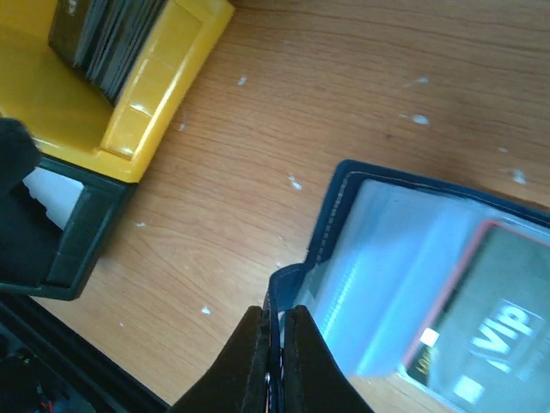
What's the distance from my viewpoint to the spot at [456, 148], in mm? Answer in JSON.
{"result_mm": 155}
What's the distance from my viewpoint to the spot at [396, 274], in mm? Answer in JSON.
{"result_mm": 173}
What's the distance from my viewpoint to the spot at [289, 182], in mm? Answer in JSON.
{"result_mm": 196}
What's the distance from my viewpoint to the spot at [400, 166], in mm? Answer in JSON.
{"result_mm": 167}
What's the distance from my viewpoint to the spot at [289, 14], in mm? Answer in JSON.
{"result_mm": 183}
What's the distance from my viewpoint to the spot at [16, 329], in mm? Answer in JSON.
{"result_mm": 361}
